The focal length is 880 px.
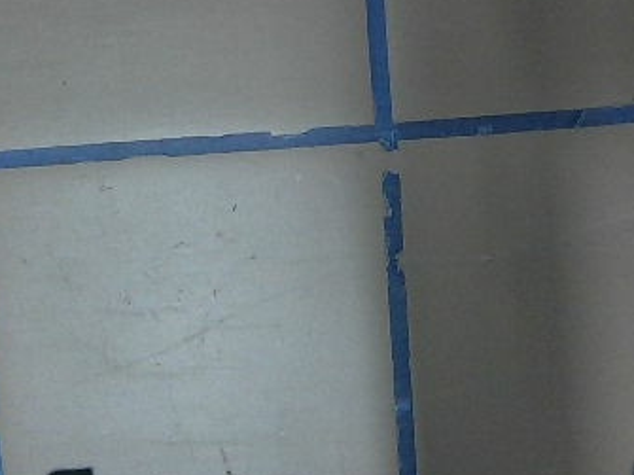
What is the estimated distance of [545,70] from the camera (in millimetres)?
465

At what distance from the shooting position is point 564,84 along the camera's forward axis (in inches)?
18.38

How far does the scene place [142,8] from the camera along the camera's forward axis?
1.510 feet

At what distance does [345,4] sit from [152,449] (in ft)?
0.900

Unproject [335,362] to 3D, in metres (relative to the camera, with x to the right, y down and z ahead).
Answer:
(0.010, 0.070, 0.501)

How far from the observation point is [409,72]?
1.530 feet

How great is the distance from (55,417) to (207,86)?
210 millimetres

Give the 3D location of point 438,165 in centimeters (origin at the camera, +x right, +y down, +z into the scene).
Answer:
(6.6, -3.9, 47.7)

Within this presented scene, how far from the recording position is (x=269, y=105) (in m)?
0.471

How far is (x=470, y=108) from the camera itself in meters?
0.470

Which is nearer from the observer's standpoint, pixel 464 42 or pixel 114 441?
pixel 464 42

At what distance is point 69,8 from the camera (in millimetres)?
461

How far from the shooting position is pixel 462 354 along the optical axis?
0.499 m

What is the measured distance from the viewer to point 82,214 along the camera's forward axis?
48.4cm

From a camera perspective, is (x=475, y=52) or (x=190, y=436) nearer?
(x=475, y=52)

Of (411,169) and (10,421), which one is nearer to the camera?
(411,169)

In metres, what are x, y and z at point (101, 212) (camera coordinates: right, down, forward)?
(-0.120, -0.014, 0.484)

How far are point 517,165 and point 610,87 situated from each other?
0.063 m

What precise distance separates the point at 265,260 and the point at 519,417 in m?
0.168

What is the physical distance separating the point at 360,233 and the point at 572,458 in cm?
17.7

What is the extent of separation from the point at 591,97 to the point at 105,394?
0.316 metres
